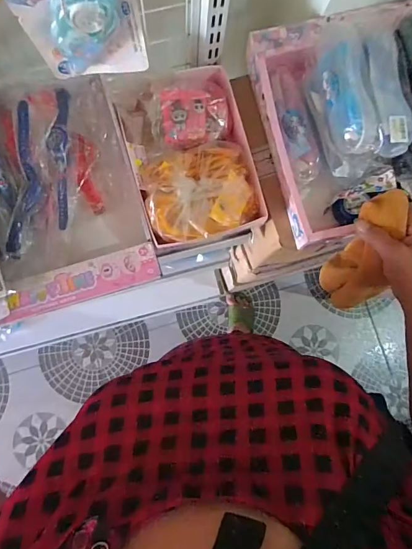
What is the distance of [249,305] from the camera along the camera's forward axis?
1.293 metres

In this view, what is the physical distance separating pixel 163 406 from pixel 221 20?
19.09 inches

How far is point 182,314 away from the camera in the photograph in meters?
1.281

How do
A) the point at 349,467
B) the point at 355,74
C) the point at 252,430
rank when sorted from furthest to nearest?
the point at 355,74, the point at 252,430, the point at 349,467

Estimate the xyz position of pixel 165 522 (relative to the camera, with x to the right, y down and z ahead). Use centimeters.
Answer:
(-2.2, 13.9, 20.1)

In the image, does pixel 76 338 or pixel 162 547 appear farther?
pixel 76 338

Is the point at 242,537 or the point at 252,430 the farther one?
the point at 252,430

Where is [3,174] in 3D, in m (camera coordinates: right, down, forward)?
(-0.285, -0.141, 0.501)

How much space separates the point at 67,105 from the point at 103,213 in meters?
0.158

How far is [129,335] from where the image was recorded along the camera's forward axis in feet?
4.150

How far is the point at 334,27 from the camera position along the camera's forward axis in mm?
479

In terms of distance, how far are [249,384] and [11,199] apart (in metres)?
0.426

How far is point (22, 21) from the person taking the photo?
0.284 metres

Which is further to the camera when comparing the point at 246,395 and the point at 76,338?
the point at 76,338

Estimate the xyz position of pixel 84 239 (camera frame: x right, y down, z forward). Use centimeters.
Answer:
(-17.9, -5.1, 52.2)

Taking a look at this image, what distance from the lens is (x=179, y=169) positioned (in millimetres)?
489

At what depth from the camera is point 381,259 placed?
42.8 centimetres

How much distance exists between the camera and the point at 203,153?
1.666 feet

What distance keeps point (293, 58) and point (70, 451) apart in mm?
556

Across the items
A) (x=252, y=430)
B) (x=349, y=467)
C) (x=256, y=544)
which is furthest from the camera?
(x=252, y=430)

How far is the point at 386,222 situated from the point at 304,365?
0.239 meters

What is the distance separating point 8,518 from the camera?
0.757 ft

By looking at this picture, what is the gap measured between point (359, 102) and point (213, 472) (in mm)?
452
